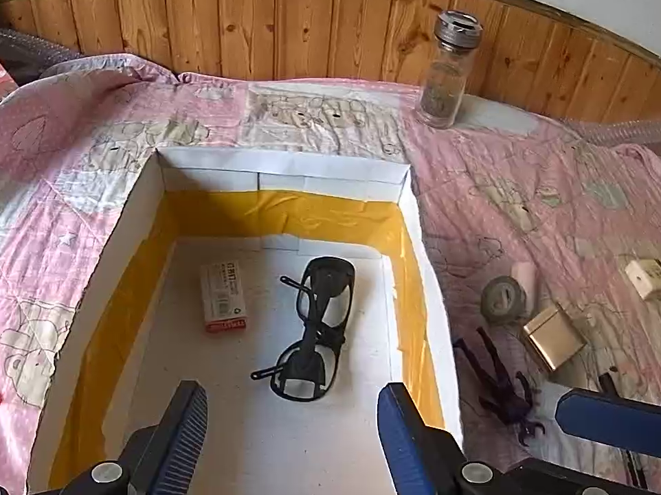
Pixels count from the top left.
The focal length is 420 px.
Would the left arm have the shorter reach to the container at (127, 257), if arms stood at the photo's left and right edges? Yes.
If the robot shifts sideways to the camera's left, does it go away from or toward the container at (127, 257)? Toward.
